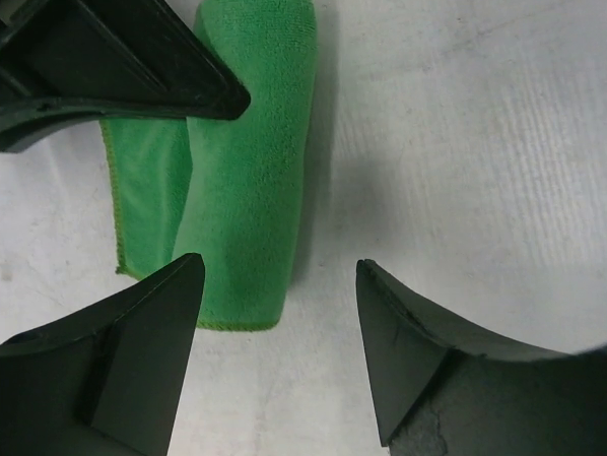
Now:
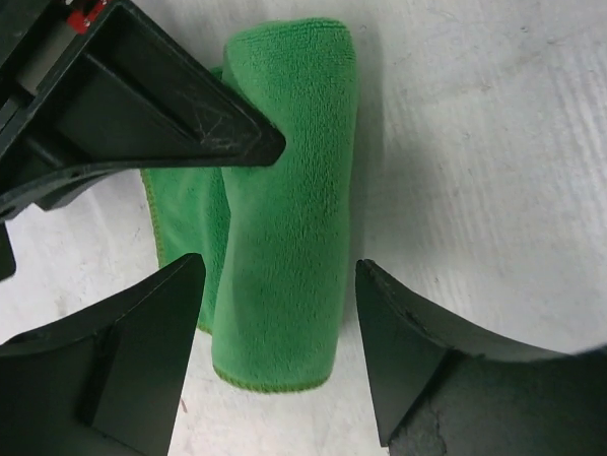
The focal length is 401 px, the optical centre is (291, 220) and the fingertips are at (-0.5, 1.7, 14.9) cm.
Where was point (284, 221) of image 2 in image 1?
[246, 168]
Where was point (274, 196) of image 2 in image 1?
[238, 145]
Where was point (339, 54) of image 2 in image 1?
[303, 22]
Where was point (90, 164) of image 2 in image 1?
[61, 97]
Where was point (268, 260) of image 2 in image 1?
[229, 204]
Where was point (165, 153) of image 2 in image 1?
[136, 98]
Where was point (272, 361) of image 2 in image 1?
[228, 299]
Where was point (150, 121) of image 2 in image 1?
[123, 66]
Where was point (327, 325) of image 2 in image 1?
[279, 269]
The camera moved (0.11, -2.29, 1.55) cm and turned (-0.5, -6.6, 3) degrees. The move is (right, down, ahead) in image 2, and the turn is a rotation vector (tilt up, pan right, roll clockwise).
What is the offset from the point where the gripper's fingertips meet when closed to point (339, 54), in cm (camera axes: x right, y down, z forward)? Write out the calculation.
Same point in image 1: (303, 22)
Lens distortion: small
Without the rotation = (303, 22) rotated by (0.5, 6.6, -3) degrees = (339, 14)
Shift in y = 14 − 54 = -40 px
Pixels from centre = 14 − 220 = -206 px
Depth = (focal length × move down − pixels from centre × move ahead) / shift = (401 × (-2.29) − (-206) × 1.55) / (-40) = (-918.29 − (-319.3)) / (-40) = -598.99 / (-40) = 15.0 cm
Right of the camera = (x − centre x) × depth / focal length = (339 − 291) × 15.0 / 401 = 1.8 cm
Down from the camera = (y − centre y) × depth / focal length = (54 − 220) × 15.0 / 401 = -6.2 cm
Offset = (right, down, depth) − fingertips = (1.8, -6.2, 15.0) − (-0.5, 1.7, 14.9) = (2.3, -7.9, 0.1) cm
Between the fingers? no
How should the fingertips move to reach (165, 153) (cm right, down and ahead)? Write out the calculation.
Same point in image 1: (136, 98)
Lens distortion: small
Without the rotation = (136, 98) rotated by (0.5, 6.6, -3) degrees = (181, 106)
Shift in y = 106 − 153 = -47 px
Pixels from centre = 106 − 220 = -114 px
Depth = (focal length × move down − pixels from centre × move ahead) / shift = (401 × (-2.29) − (-114) × 1.55) / (-47) = (-918.29 − (-176.7)) / (-47) = -741.59 / (-47) = 15.8 cm
Right of the camera = (x − centre x) × depth / focal length = (165 − 291) × 15.8 / 401 = -5.0 cm
Down from the camera = (y − centre y) × depth / focal length = (153 − 220) × 15.8 / 401 = -2.6 cm
Offset = (right, down, depth) − fingertips = (-5.0, -2.6, 15.8) − (-0.5, 1.7, 14.9) = (-4.5, -4.3, 0.9) cm
Between the fingers? no
